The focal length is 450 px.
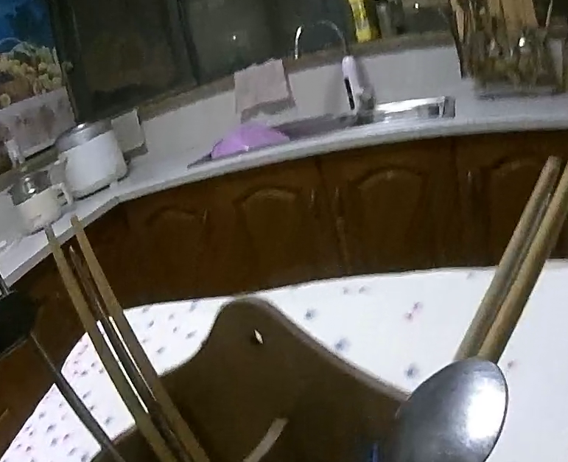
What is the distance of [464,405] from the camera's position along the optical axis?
0.081 meters

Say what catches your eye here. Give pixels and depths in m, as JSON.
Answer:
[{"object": "spoon", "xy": [451, 431], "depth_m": 0.080}, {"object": "holder", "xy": [247, 419], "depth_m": 0.182}]

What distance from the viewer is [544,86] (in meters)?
1.268

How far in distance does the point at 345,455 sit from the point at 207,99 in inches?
72.39

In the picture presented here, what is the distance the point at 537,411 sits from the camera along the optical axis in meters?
0.269

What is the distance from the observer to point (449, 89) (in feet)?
4.885

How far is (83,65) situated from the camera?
2.134 metres

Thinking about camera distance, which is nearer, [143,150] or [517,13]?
[517,13]

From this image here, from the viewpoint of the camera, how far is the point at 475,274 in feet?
1.453

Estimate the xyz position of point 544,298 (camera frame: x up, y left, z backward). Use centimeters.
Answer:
(-5.6, -24.5, -37.6)

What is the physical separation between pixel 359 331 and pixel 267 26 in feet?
5.566

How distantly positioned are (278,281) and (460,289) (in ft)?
3.279

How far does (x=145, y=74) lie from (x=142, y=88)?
7.0cm

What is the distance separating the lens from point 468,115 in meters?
1.126

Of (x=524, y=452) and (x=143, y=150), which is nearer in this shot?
(x=524, y=452)

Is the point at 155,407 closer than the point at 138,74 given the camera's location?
Yes

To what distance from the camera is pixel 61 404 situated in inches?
18.67

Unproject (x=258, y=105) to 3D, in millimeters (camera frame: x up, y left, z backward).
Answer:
(497, 114, -1754)
